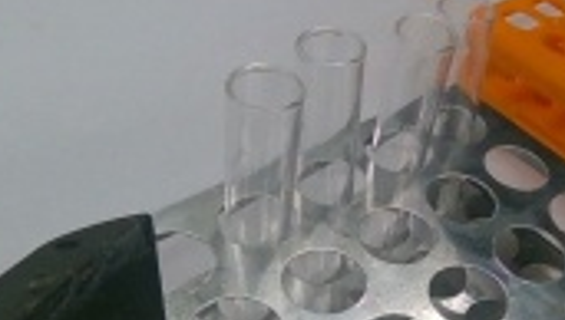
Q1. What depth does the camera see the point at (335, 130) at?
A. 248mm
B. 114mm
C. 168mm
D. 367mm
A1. C. 168mm

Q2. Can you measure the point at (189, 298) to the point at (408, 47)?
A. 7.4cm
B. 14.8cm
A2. A. 7.4cm

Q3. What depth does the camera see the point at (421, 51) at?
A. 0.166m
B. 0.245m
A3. A. 0.166m

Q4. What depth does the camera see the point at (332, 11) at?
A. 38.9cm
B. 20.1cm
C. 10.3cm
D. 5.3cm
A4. A. 38.9cm

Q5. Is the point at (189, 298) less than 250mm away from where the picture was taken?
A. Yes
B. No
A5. A. Yes

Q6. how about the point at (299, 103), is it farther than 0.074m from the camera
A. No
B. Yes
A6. B. Yes

